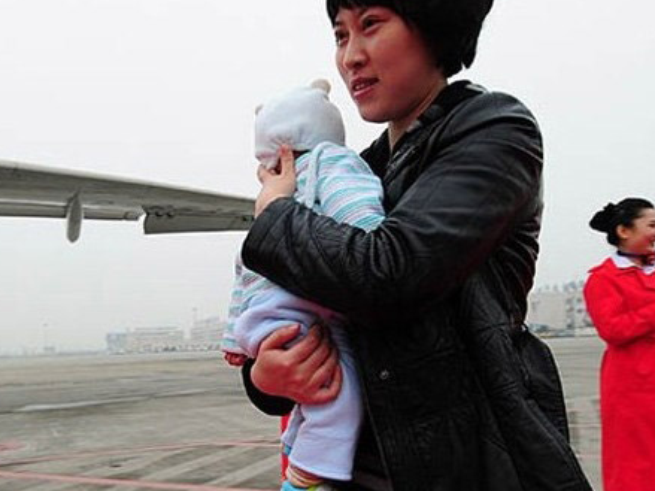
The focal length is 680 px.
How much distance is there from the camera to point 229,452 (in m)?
6.89

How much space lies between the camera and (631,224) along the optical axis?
361cm

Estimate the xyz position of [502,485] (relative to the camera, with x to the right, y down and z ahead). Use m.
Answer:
(0.24, 0.33, 0.92)

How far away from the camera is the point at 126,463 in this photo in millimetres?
6388

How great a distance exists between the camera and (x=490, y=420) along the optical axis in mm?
956

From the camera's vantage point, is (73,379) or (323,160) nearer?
(323,160)

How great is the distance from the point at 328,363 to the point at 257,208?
11.3 inches

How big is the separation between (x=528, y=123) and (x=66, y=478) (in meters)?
5.83

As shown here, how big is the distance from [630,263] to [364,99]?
284 cm

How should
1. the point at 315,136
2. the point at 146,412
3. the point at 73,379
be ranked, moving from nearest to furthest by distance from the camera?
1. the point at 315,136
2. the point at 146,412
3. the point at 73,379

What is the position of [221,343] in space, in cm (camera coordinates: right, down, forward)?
(-19, 17, 117)

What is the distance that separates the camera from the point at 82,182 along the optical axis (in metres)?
11.2

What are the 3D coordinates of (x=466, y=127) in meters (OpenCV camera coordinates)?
(0.20, -0.17, 1.03)

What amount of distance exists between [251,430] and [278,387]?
7885 mm

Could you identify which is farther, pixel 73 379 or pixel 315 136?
pixel 73 379

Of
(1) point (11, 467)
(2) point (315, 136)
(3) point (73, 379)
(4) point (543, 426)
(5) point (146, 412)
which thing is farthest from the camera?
(3) point (73, 379)

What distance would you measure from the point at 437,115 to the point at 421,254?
312 mm

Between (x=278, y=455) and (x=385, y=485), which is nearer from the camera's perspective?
(x=385, y=485)

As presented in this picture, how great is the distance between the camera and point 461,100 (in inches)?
44.7

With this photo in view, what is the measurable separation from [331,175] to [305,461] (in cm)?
46

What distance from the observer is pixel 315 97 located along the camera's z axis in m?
1.25

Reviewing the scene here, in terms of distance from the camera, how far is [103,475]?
19.2 feet

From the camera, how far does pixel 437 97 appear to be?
45.8 inches
